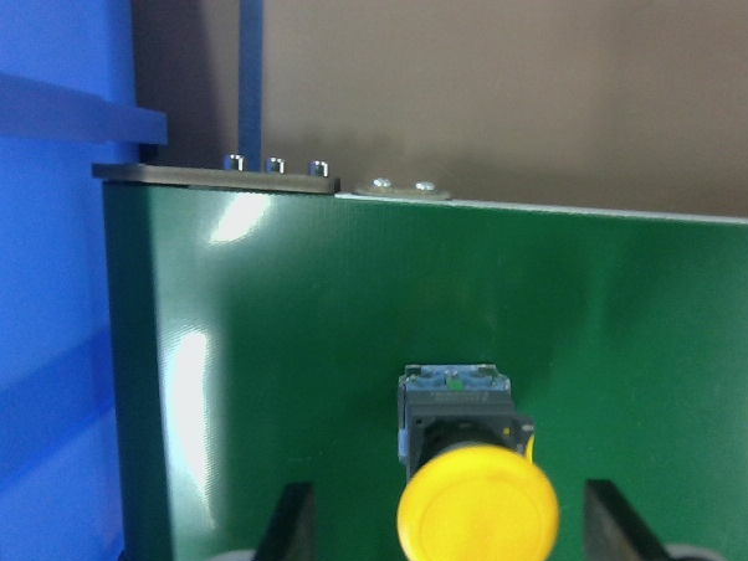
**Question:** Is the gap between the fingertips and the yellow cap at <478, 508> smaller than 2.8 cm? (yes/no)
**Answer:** Yes.

